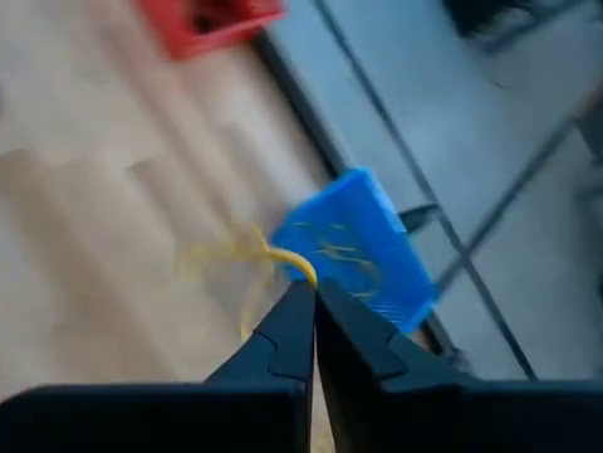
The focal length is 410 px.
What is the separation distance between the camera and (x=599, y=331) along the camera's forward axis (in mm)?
2697

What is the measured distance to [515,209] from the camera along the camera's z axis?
2.430 metres

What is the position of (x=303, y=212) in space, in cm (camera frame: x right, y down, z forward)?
(0.1, -1.2, 35.2)

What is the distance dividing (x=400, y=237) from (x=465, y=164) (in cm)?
200.7

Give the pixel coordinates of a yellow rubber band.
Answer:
(292, 259)

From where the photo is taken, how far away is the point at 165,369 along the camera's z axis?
0.301m

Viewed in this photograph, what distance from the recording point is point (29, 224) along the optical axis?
26.9cm

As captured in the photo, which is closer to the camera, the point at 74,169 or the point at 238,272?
the point at 74,169

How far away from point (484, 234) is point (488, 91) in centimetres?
97.4

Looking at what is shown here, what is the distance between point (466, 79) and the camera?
7.991 feet

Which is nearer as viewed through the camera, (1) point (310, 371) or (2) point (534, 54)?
(1) point (310, 371)

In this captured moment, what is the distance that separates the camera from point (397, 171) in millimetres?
1874

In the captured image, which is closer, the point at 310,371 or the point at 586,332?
the point at 310,371

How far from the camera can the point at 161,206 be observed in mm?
327

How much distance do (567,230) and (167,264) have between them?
10.059 feet

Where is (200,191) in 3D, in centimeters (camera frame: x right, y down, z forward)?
(-8.8, -3.0, 35.0)

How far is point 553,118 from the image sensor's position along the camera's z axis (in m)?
3.036

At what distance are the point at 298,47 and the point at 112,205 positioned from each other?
155.6 cm
